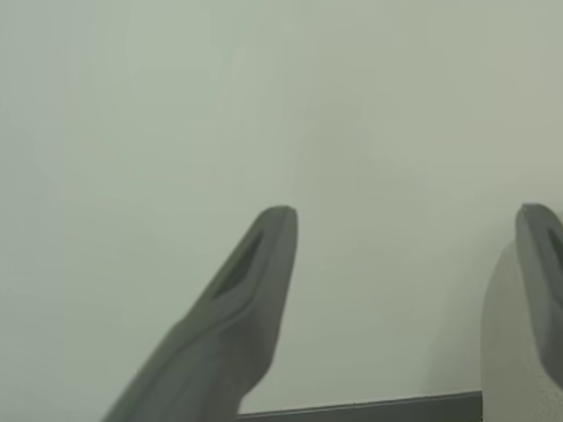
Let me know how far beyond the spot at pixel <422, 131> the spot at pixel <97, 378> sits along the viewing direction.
Behind the spot at pixel <422, 131>, at a greater camera distance, sits the spot at pixel <97, 378>, by 23.7 cm.
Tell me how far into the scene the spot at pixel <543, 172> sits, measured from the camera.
The camera's distance to the spot at pixel <543, 172> comes out to 50.6 cm.
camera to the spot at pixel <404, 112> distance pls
The depth at the spot at pixel <404, 112> is 51.5 cm.
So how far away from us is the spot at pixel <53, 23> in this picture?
The spot at pixel <53, 23> has a depth from the camera of 55.9 cm.
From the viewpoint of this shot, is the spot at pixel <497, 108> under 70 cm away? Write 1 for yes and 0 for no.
1
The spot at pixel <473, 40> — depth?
The spot at pixel <473, 40> appears at a camera distance of 47.0 cm.
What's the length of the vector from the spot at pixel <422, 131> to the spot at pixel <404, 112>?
The spot at pixel <422, 131> and the spot at pixel <404, 112> sit about 2.5 cm from each other.
